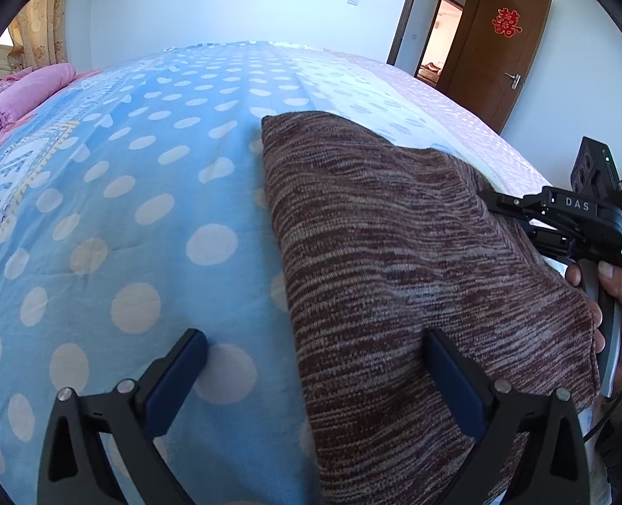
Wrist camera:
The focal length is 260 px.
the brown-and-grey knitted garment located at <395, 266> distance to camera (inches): 4.2
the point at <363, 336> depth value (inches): 3.4
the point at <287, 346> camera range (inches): 4.3
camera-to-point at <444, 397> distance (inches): 3.0
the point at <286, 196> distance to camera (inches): 5.2
